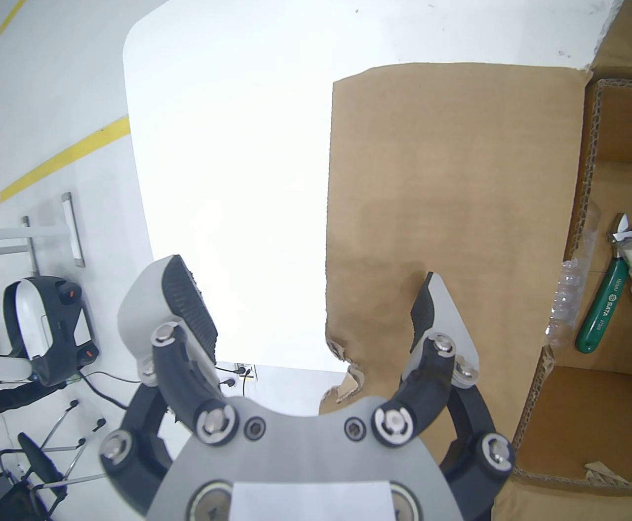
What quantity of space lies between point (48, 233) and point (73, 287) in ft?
1.328

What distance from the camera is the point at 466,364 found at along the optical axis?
0.080 m

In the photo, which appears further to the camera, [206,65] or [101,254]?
[101,254]

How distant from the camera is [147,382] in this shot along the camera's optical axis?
0.076 meters

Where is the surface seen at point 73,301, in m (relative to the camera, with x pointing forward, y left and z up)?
(1.411, 1.481, -0.245)

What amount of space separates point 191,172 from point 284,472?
30.9 centimetres

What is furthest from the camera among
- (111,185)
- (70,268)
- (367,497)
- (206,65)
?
(70,268)

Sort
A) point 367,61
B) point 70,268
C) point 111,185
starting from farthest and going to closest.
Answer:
point 70,268 > point 111,185 > point 367,61

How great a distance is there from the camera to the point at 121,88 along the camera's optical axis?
3.295 feet

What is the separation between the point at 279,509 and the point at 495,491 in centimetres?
5.4

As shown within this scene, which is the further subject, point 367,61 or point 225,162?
point 225,162

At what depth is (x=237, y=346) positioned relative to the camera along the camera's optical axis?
32.7 centimetres

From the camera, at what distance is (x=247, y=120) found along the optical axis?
0.242m

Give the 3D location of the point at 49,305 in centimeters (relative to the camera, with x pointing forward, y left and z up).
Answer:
(126.2, 149.6, -24.7)

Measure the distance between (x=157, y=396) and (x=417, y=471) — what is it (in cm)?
8.0

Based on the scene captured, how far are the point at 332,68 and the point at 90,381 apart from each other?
2527 millimetres

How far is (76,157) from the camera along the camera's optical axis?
1.208 metres

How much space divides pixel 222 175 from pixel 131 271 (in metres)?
1.324

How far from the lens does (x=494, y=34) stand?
0.524 feet

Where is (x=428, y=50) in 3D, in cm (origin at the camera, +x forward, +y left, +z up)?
(17.8, -9.8, 17.1)

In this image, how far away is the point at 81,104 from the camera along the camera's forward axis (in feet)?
3.618

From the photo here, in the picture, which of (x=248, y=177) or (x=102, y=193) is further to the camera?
(x=102, y=193)

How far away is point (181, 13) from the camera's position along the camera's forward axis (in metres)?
0.248
